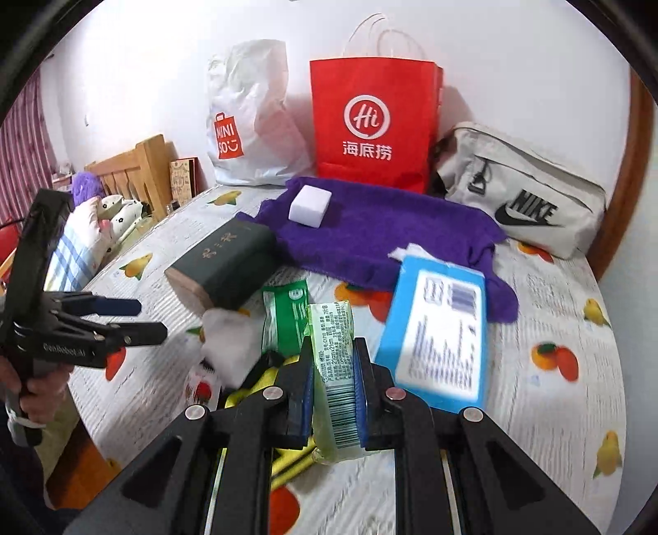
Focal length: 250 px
Checking: how far is the spot at [388, 92] from my camera right now? Use cm.
about 33.2 cm

Depth to the spot at [250, 346], please. Use cm.
about 20.5 cm

Does the spot at [374, 115] or the spot at [540, 343] sit farther from the camera?
the spot at [374, 115]

what depth is the spot at [269, 412] at
Use cm.
about 6.9 cm

The spot at [457, 119] and the spot at [457, 132]: which one is nearer to the camera?
the spot at [457, 132]

If I drew a straight line from the spot at [374, 115] to the spot at [457, 119], how long would it be? Use cm.
about 19.5 cm

